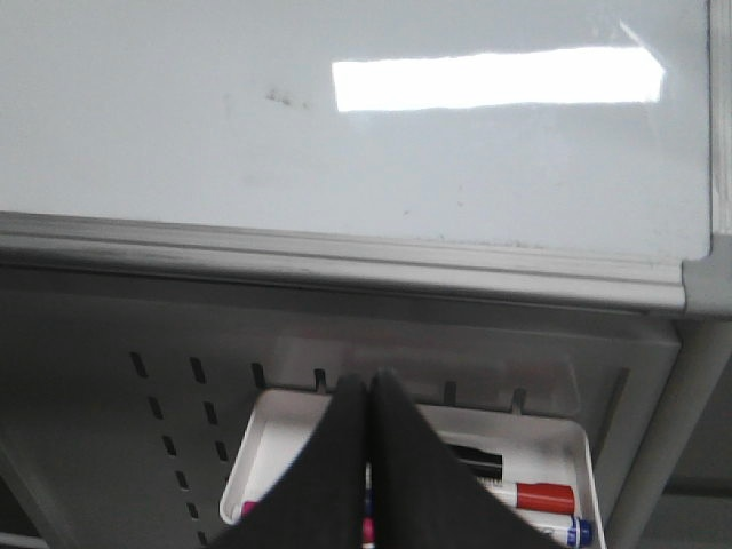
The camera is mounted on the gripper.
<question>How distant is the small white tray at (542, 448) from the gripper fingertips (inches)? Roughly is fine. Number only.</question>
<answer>10</answer>
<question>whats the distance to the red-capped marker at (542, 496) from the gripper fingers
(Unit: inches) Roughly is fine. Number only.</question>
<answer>10</answer>
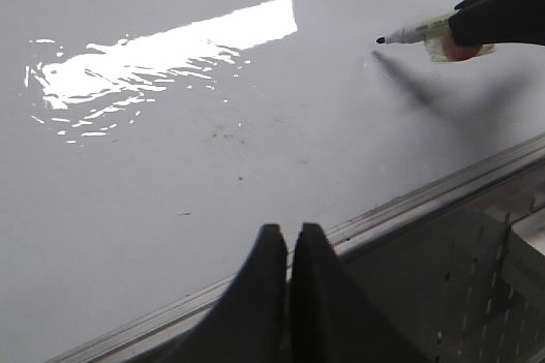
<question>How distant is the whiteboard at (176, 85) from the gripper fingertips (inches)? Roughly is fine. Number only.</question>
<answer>9</answer>
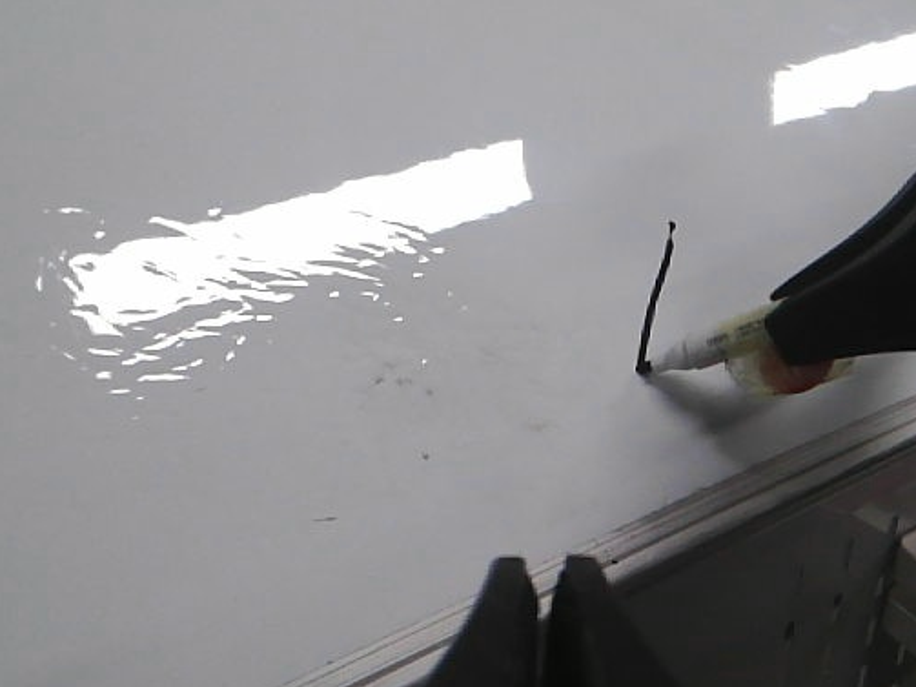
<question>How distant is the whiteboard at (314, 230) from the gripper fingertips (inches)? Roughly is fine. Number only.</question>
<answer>10</answer>
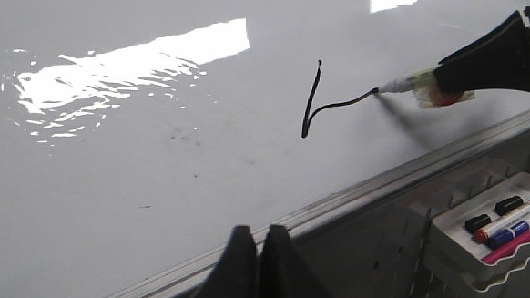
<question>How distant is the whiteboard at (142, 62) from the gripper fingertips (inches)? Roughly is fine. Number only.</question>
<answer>10</answer>
